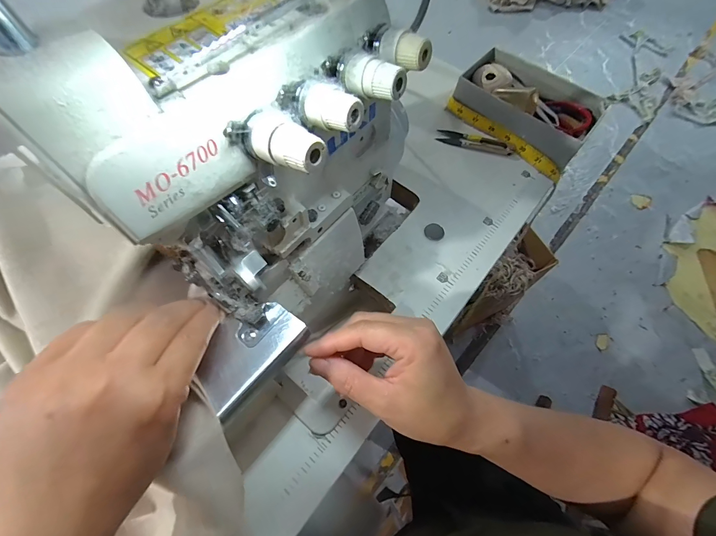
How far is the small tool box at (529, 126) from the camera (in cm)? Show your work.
Opposite edges: (467, 70), (581, 146)
True size ~ 18.7 cm
Apparent size = sqrt((581 - 467)**2 + (146 - 70)**2) = 137 px
Focal length ~ 340 px
Depth = focal length * true size / apparent size = 340 * 18.7 / 137 = 46.4 cm
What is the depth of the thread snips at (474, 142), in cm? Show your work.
Opposite edges: (437, 137), (513, 153)
True size ~ 10.5 cm
Apparent size = sqrt((513 - 437)**2 + (153 - 137)**2) = 78 px
Depth = focal length * true size / apparent size = 340 * 10.5 / 78 = 45.8 cm
